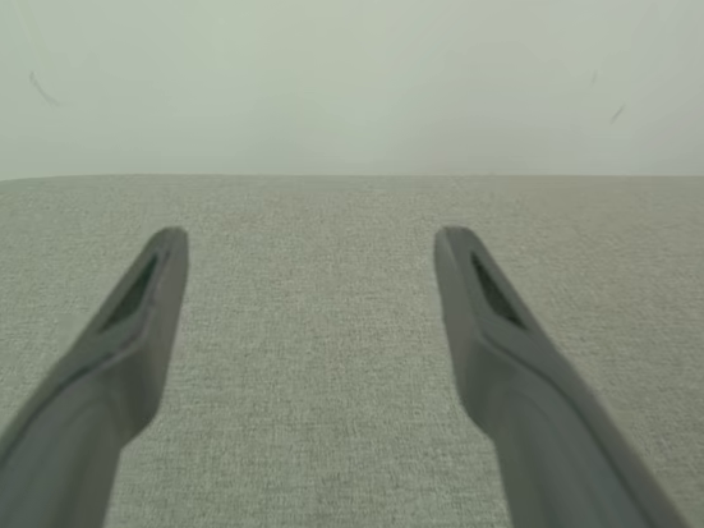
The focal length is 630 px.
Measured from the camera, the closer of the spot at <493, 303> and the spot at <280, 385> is the spot at <493, 303>.
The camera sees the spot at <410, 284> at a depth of 310 millimeters.
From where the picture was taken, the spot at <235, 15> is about 510 millimeters away.
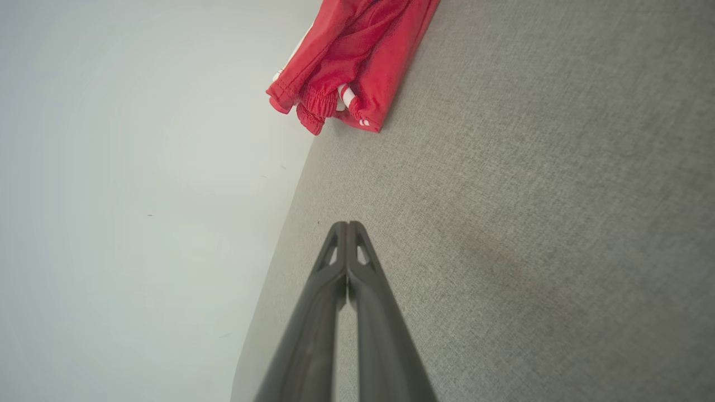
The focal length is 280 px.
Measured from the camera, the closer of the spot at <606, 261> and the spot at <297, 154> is the spot at <606, 261>.
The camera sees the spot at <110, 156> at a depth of 464 millimeters.
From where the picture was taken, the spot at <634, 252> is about 86 millimeters away.
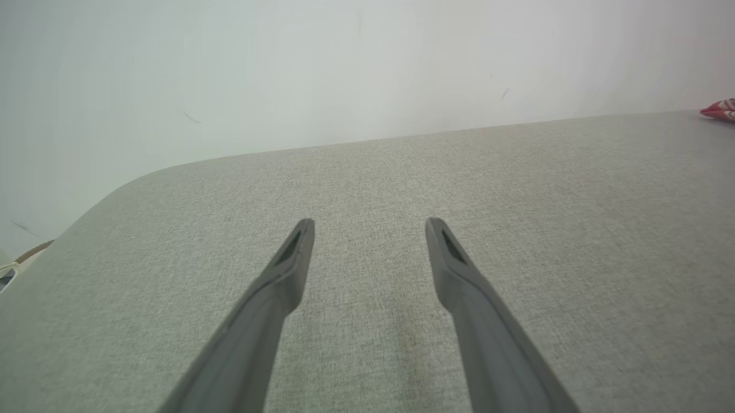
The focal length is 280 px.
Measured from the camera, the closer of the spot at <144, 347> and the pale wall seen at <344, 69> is the spot at <144, 347>.
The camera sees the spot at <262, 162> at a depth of 311 millimeters.
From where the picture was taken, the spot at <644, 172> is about 221 millimeters away.
